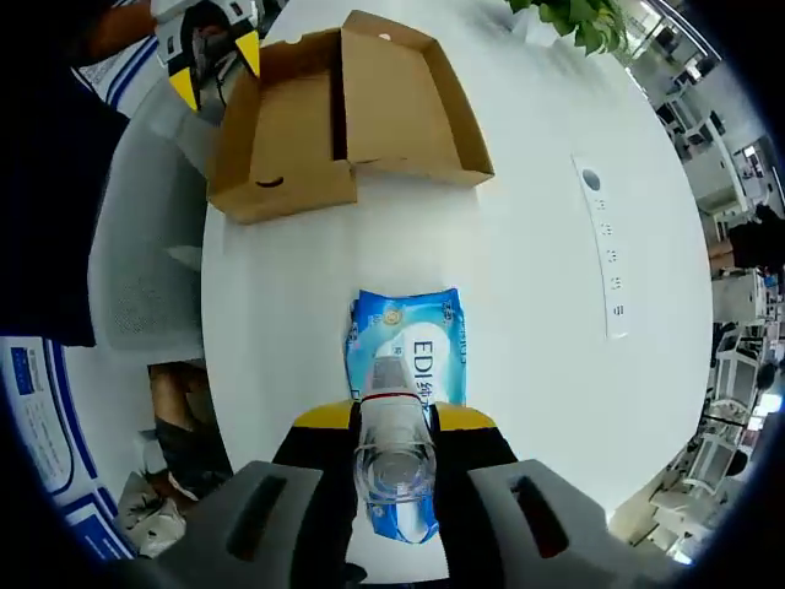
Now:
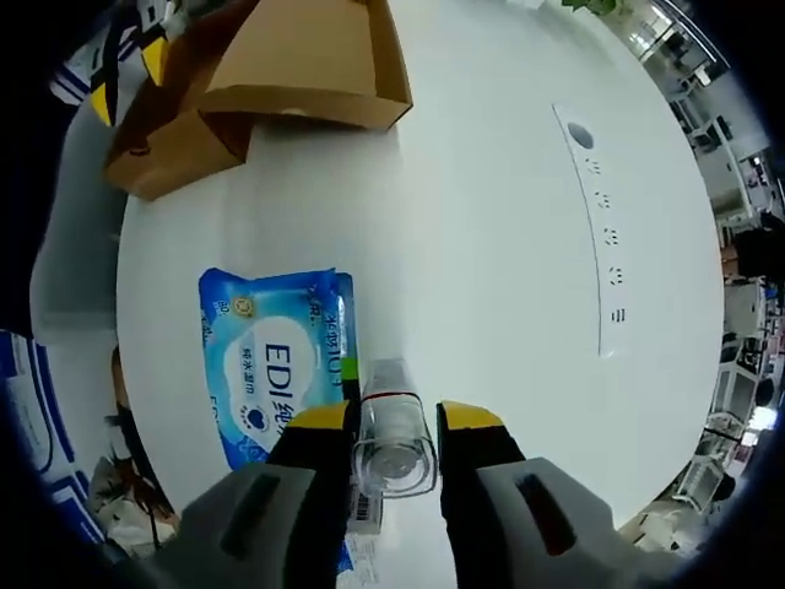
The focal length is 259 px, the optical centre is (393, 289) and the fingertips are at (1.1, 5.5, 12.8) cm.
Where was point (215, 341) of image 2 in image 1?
[362, 345]
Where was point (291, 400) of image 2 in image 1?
[431, 379]
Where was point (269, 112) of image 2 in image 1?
[401, 172]
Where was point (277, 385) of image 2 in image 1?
[421, 370]
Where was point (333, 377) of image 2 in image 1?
[462, 358]
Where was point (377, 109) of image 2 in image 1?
[468, 176]
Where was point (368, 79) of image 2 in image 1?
[449, 142]
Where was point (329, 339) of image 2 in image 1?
[461, 333]
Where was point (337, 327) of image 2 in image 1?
[464, 326]
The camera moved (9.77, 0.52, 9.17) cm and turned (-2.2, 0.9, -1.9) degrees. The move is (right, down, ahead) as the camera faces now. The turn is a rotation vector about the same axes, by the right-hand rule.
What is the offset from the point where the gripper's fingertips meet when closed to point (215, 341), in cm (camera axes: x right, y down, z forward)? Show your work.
Same point in image 1: (362, 345)
Lens distortion: too large to triangulate
Depth by eye ≈ 15.4 cm
Right of the camera ≈ -13.1 cm
Down from the camera ≈ 3.8 cm
Offset = (right, down, depth) - fingertips = (-13.1, 3.8, 15.4) - (1.1, 5.5, 12.8) = (-14.2, -1.7, 2.6) cm
Would closing now pinch that exact spot? no
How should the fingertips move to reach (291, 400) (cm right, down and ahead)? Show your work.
Same point in image 1: (431, 379)
Lens distortion: too large to triangulate
Depth by eye ≈ 15.1 cm
Right of the camera ≈ -6.8 cm
Down from the camera ≈ 7.4 cm
Offset = (right, down, depth) - fingertips = (-6.8, 7.4, 15.1) - (1.1, 5.5, 12.8) = (-7.9, 1.9, 2.3) cm
Would closing now pinch that exact spot? no
